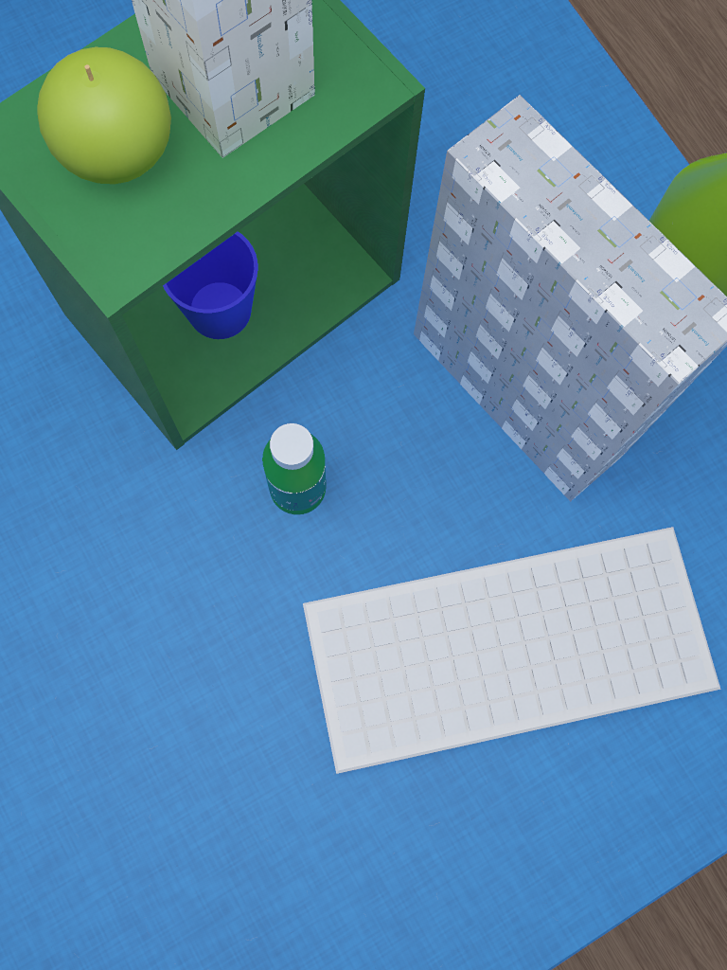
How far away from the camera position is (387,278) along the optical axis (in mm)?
875

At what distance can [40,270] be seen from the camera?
0.766 meters

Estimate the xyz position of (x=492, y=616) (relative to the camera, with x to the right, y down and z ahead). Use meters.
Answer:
(0.100, 0.102, 0.798)

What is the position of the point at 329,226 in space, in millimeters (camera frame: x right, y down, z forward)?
(-29, -222, 886)

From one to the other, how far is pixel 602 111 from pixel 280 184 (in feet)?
1.461

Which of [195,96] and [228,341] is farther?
[228,341]

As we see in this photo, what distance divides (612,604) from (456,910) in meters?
0.257

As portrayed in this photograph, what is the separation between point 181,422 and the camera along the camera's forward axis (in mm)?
838

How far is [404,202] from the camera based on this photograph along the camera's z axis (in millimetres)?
753

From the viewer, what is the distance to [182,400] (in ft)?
2.765

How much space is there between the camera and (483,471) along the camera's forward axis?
843 millimetres

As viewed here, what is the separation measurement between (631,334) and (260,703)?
401mm

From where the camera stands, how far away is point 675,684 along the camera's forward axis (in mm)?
786

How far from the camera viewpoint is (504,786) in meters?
0.780

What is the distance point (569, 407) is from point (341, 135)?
0.240 m

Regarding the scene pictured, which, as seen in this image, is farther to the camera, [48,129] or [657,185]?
[657,185]
